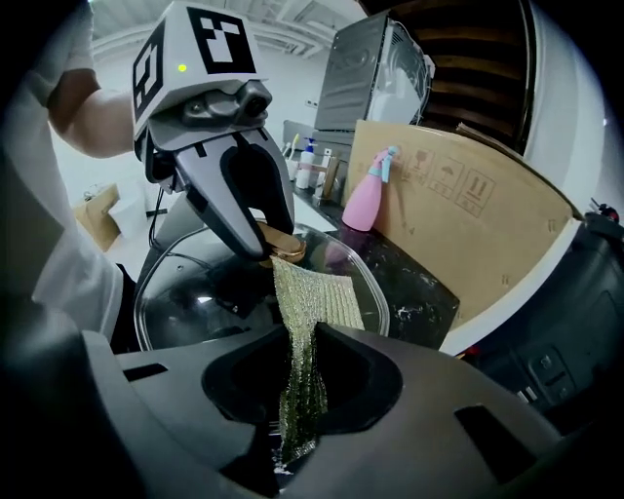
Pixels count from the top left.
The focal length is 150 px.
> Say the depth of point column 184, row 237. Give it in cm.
19.9 centimetres.
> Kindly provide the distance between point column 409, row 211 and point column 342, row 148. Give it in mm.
673 millimetres.
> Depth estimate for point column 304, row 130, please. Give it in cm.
179.7 centimetres.
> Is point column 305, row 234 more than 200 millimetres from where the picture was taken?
Yes.
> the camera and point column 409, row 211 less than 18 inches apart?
Yes.
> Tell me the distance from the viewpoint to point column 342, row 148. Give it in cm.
73.8 centimetres.
